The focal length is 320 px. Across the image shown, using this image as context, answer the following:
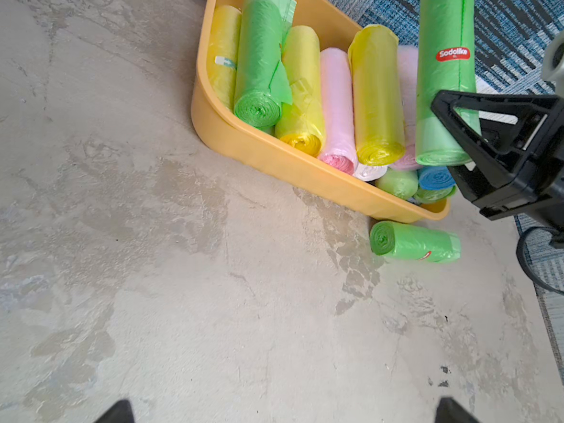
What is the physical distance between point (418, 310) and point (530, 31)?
1.394 feet

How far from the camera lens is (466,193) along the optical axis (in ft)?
0.912

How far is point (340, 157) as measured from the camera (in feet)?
1.016

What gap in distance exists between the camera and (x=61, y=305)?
0.221m

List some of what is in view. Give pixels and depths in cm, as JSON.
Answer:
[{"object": "storage box", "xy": [213, 110], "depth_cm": 27.4}, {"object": "packed rolls", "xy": [374, 99], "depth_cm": 32.6}]

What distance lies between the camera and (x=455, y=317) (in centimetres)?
45.5

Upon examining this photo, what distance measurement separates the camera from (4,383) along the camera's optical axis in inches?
7.58

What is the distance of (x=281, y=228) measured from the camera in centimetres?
34.5

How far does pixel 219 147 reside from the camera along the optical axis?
0.315 meters

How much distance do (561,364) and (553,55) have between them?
616 millimetres

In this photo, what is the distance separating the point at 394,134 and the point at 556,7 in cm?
36.7

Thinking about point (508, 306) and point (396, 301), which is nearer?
point (396, 301)

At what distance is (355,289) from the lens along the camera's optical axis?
14.56 inches

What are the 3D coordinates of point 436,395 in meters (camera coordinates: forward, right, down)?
(0.382, 0.191, 0.213)

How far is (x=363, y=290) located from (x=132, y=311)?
0.819 ft

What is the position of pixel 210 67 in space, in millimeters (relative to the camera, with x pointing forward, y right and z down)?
(314, -68, -127)

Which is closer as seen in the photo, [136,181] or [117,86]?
[136,181]

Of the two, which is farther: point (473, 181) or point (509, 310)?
point (509, 310)
